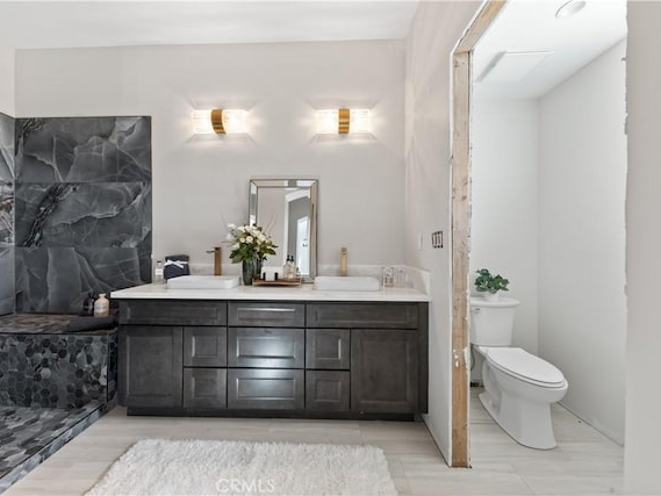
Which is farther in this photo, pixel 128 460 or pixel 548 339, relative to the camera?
pixel 548 339

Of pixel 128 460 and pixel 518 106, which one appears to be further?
pixel 518 106

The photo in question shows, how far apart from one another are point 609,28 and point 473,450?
252 centimetres

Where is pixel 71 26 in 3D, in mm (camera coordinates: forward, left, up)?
(2615, 1914, 1639)

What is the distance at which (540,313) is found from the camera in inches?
113

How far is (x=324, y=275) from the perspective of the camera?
284cm

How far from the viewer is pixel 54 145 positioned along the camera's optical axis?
2854 mm

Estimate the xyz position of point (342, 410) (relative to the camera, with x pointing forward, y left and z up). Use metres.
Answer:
(2.24, -0.07, -1.01)

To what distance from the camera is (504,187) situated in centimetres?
291

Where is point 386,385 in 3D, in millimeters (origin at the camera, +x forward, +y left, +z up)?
(2250, -345, -852)

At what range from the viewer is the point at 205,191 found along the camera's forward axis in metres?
2.86

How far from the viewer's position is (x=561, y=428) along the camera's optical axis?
2.28m

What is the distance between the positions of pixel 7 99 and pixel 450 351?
3.76 meters

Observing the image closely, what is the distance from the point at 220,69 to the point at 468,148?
81.9 inches

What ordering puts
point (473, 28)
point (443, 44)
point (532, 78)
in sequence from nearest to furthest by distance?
point (473, 28) → point (443, 44) → point (532, 78)

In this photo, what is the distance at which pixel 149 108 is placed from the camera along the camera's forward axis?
285 centimetres

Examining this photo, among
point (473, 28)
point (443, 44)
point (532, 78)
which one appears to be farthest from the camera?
point (532, 78)

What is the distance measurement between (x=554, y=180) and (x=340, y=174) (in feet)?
5.20

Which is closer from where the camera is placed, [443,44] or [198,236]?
[443,44]

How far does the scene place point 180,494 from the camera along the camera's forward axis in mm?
1601

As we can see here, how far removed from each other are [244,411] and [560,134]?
294 centimetres

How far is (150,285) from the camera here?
2670mm

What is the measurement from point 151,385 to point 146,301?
53 cm
